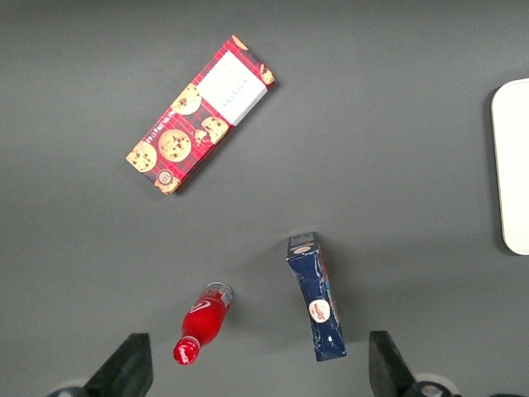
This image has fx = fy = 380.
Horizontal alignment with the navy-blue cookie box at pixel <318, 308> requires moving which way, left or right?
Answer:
right
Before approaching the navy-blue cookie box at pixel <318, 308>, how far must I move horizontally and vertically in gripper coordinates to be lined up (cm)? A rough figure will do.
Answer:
right 6 cm and down 12 cm
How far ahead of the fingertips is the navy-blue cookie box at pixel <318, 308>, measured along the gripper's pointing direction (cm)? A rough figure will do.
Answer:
30 cm
